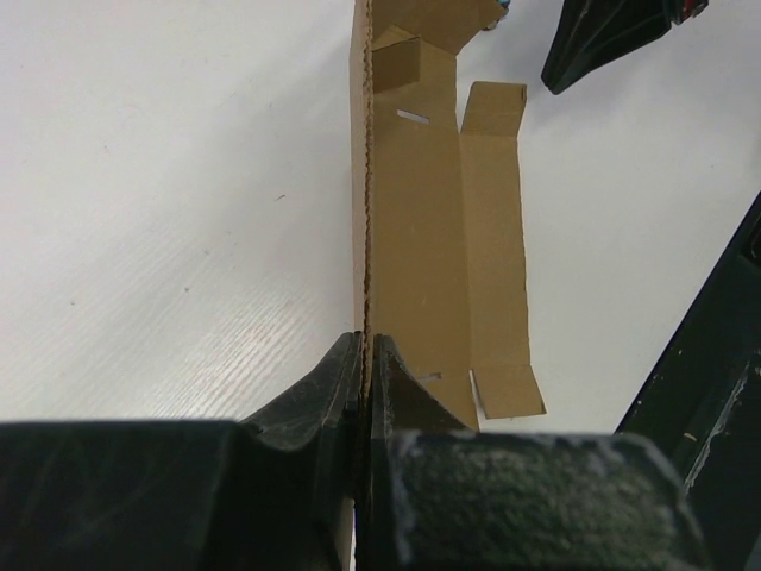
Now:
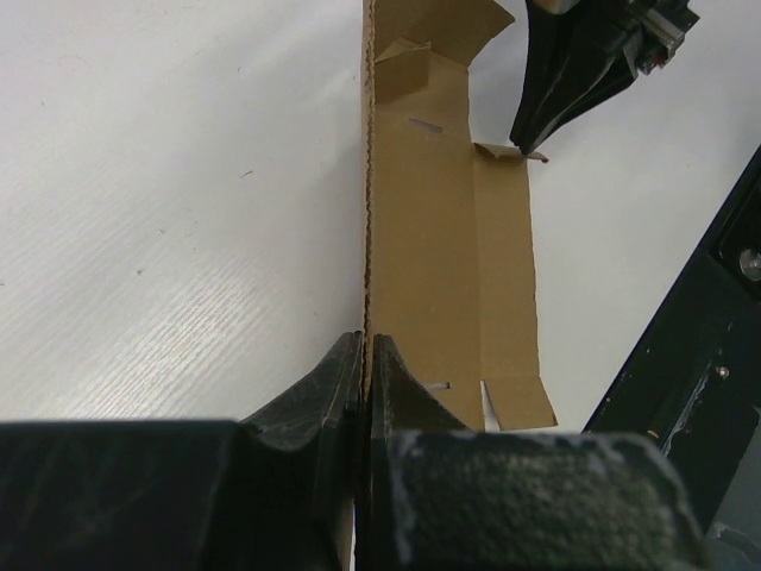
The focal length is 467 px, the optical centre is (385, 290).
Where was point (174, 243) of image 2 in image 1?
[216, 262]
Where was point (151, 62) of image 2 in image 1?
[195, 104]
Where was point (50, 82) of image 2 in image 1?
[111, 129]
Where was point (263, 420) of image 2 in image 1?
on the gripper
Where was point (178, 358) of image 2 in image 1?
[222, 366]
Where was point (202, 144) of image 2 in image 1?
[240, 173]
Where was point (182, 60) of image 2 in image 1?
[221, 100]
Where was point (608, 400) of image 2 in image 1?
[639, 403]
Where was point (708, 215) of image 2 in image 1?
[737, 215]
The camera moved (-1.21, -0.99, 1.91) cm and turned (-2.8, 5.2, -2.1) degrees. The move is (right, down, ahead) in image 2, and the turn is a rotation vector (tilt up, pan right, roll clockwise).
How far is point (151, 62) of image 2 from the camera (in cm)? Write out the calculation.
In image 1: (195, 104)
Lens distortion: small
Corrected for the turn = (195, 104) rotated by (2.8, -5.2, 2.1) degrees = (147, 60)
Disparity in x = 147 - 151 = -4 px, too small to triangulate
Estimated depth ~ 29.8 cm
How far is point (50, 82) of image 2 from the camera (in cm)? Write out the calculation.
In image 1: (111, 129)
Lens distortion: small
Corrected for the turn = (111, 129) rotated by (2.8, -5.2, 2.1) degrees = (52, 81)
Disparity in x = 52 - 50 = 2 px, too small to triangulate
Estimated depth ~ 27.9 cm
